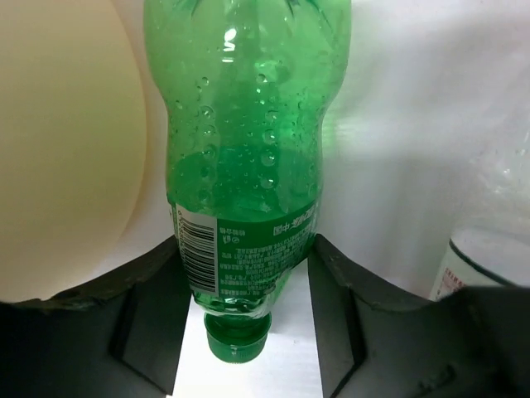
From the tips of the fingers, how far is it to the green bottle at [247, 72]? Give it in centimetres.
Roughly 8.1 cm.
